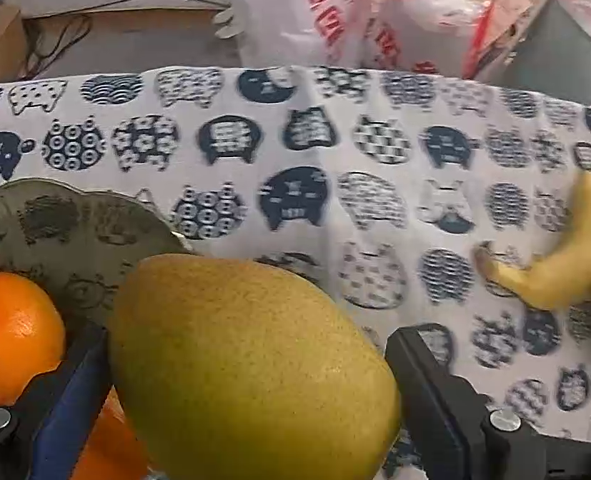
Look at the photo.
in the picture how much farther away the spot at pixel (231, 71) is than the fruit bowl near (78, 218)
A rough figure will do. by 6 centimetres
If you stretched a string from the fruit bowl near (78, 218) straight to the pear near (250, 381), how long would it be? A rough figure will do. The distance is about 17 centimetres.
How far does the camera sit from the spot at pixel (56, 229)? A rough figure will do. Approximately 22 centimetres.
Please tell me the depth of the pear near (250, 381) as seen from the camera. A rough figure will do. Around 8 centimetres.
